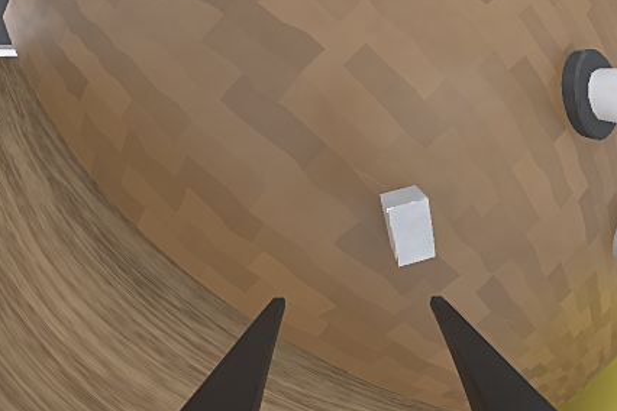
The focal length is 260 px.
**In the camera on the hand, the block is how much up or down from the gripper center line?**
21mm up.

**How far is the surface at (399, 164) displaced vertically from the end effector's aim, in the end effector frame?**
57mm up.

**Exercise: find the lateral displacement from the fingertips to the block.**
36mm to the right.

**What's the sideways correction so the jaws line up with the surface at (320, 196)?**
24mm to the left.

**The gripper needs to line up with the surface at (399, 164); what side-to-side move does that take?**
33mm to the right.

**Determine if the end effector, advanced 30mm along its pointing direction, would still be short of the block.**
Yes.

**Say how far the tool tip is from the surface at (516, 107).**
191mm.

